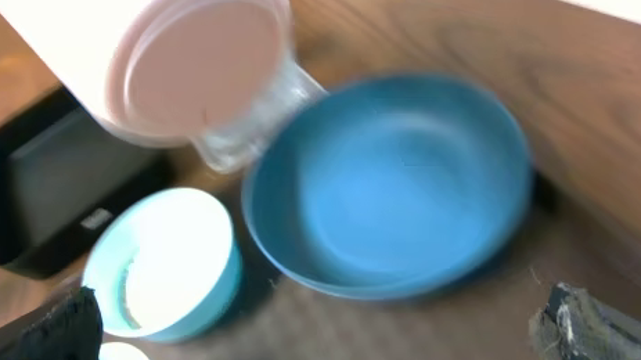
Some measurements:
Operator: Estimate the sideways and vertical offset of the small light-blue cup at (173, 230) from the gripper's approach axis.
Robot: left: 0.122 m and down: 0.144 m
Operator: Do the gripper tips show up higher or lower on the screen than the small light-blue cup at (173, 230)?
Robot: lower
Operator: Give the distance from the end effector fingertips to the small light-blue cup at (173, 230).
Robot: 0.317 m
